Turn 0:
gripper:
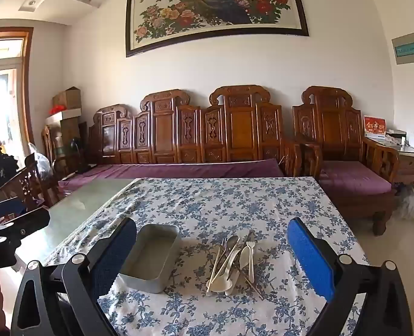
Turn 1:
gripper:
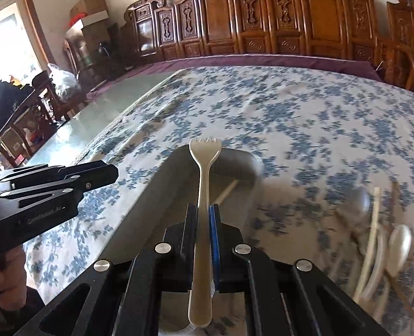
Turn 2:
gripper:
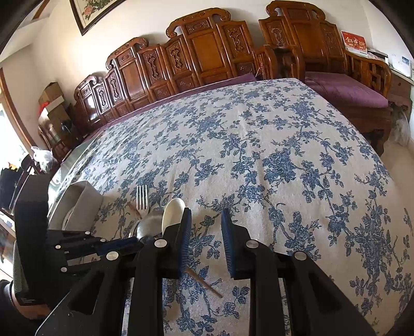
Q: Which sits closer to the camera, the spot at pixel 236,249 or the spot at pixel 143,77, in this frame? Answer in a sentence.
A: Checking the spot at pixel 236,249 against the spot at pixel 143,77, the one with less depth is the spot at pixel 236,249.
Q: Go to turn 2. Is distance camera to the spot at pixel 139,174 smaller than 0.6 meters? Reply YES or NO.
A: YES
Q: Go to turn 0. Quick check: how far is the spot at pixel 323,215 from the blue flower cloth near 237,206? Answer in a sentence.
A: The distance of the spot at pixel 323,215 from the blue flower cloth near 237,206 is about 0.33 meters.
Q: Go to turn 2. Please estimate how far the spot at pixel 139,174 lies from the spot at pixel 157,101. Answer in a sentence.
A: The direct distance between the spot at pixel 139,174 and the spot at pixel 157,101 works out to 1.09 meters.
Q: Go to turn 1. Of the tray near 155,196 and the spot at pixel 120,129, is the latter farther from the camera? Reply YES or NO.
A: YES
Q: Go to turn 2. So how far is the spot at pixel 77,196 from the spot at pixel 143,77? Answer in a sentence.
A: The segment joining the spot at pixel 77,196 and the spot at pixel 143,77 has a length of 1.24 meters.
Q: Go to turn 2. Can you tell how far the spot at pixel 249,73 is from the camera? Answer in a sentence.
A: The distance between the lens and the spot at pixel 249,73 is 0.96 meters.
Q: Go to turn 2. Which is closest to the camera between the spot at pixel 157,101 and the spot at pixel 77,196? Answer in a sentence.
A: The nearer to the camera, of the spot at pixel 157,101 and the spot at pixel 77,196, is the spot at pixel 77,196.
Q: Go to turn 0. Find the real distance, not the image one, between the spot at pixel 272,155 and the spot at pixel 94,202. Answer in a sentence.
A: Measured in 3D, the distance from the spot at pixel 272,155 to the spot at pixel 94,202 is 1.33 meters.
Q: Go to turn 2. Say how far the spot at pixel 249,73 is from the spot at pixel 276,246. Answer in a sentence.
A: The actual distance between the spot at pixel 249,73 and the spot at pixel 276,246 is close to 1.17 meters.
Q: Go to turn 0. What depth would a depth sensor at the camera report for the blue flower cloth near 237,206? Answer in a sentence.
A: From where the picture was taken, the blue flower cloth near 237,206 is about 0.69 meters away.
